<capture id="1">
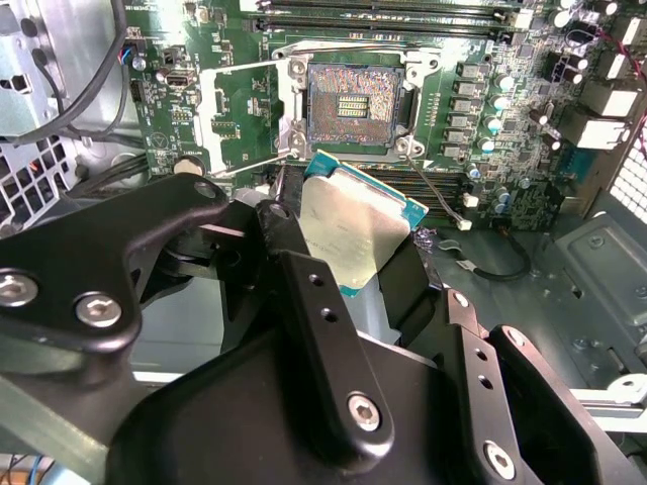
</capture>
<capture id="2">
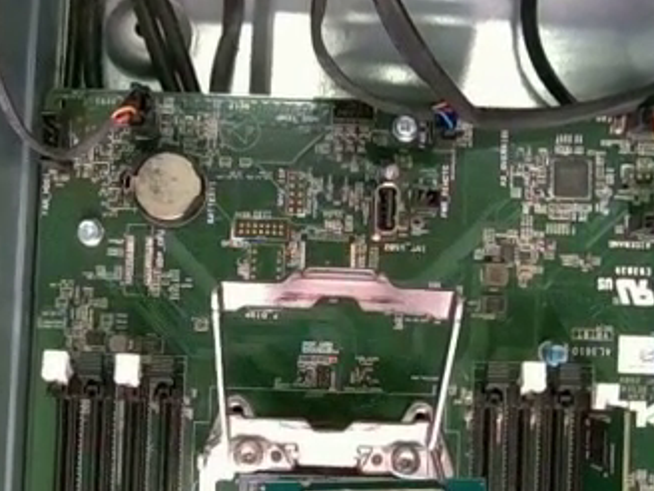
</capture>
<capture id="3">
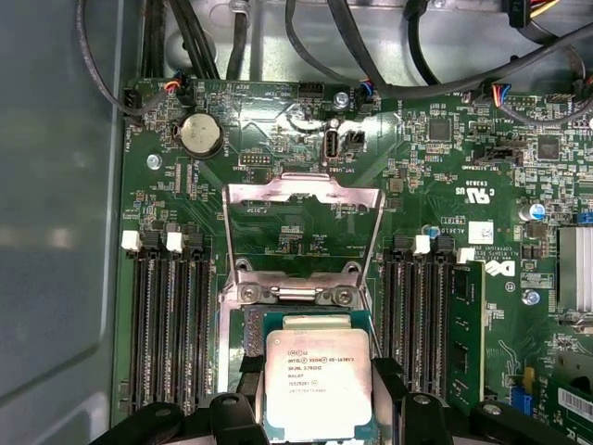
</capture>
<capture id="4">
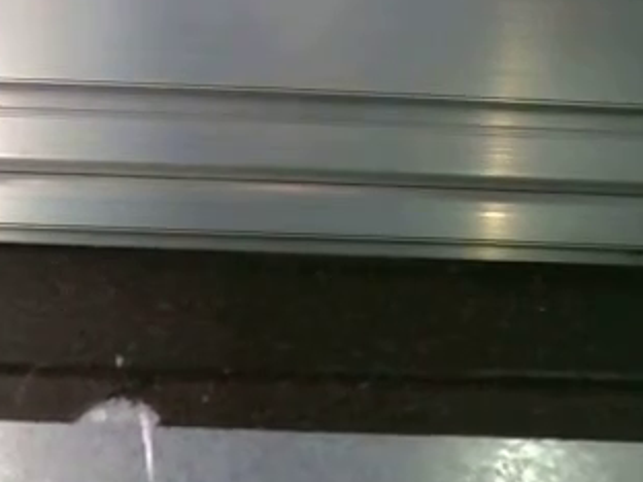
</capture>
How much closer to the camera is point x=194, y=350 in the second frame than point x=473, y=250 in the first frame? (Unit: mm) 58 millimetres
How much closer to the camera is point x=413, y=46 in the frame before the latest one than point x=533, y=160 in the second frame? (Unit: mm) 49 millimetres
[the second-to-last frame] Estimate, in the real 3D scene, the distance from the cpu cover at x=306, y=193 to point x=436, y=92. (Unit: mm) About 83 millimetres
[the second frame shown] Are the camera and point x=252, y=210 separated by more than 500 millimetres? No
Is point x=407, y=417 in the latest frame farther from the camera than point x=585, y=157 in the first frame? No
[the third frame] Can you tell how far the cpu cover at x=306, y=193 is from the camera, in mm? About 187 millimetres
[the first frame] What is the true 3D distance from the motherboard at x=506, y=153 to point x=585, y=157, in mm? About 50 millimetres
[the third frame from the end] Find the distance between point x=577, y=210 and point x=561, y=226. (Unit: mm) About 7 millimetres
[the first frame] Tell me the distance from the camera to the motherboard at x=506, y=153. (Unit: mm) About 276 millimetres
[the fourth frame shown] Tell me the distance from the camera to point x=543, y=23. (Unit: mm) About 247 millimetres
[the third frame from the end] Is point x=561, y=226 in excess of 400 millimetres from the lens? No
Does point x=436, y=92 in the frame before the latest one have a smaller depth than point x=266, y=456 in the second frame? Yes
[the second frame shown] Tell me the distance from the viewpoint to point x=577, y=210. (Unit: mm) About 243 millimetres
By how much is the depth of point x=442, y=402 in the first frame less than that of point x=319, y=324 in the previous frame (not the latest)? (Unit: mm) 66 millimetres
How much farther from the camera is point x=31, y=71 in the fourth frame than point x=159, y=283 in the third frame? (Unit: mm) 39 millimetres
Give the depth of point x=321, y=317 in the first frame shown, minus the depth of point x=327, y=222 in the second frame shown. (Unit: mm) -163 millimetres
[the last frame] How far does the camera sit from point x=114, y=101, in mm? About 224 millimetres
